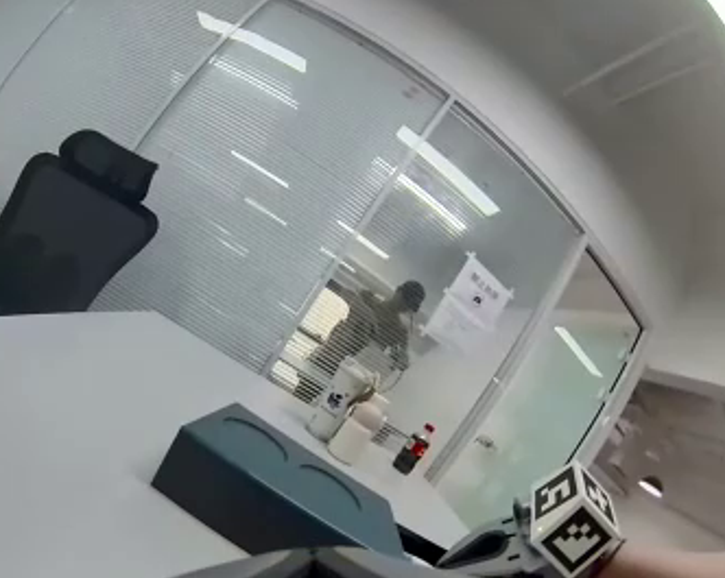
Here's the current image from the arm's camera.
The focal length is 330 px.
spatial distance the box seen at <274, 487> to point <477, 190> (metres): 1.79
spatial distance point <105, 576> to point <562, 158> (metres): 2.45
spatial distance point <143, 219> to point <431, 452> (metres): 1.68
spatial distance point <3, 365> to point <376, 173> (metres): 1.57
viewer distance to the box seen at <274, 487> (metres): 0.23
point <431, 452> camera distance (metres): 1.60
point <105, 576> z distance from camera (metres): 0.10
